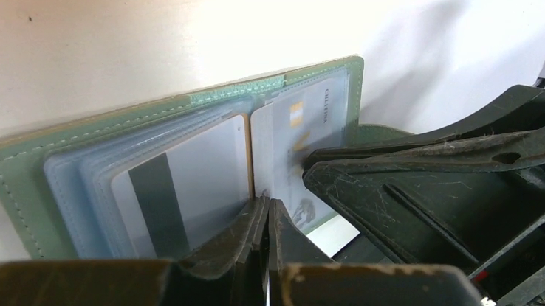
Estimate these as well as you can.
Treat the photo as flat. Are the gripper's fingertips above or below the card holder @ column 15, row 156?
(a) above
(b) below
b
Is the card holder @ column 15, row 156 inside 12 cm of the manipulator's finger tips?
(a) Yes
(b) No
a
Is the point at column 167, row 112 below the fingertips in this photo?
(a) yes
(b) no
b
